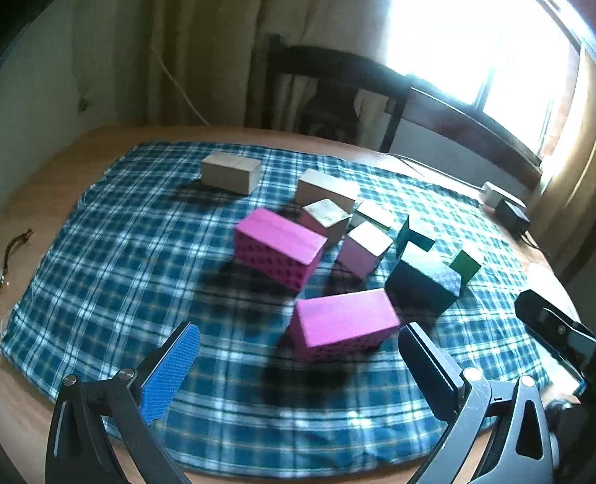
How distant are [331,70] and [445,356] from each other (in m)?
0.666

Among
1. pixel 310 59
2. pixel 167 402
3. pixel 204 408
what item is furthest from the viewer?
pixel 310 59

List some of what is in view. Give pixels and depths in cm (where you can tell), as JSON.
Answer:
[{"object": "bare counter", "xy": [49, 186]}, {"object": "spotted pink block", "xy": [279, 249], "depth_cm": 15.2}, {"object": "plaid cloth", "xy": [126, 262], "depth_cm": 15.4}]

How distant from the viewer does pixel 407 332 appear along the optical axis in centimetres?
9.3

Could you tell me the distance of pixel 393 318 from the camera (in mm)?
130

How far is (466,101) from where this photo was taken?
0.622 meters

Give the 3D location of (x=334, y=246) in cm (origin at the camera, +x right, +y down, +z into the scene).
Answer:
(3.3, 0.4, 20.7)

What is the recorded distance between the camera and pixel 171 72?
468 millimetres

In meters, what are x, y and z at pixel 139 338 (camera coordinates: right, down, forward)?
(-0.102, 0.060, 0.116)

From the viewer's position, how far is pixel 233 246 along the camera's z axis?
18.8 centimetres

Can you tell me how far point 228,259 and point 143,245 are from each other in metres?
0.079

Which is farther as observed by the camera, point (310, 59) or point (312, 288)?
point (310, 59)

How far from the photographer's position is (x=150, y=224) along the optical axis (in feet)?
0.620

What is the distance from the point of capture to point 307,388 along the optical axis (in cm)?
11.8

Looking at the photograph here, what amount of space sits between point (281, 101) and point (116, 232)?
56.9cm

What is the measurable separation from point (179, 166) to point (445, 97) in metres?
0.903

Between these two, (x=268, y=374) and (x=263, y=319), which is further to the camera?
(x=263, y=319)

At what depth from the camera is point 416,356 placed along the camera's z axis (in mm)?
83
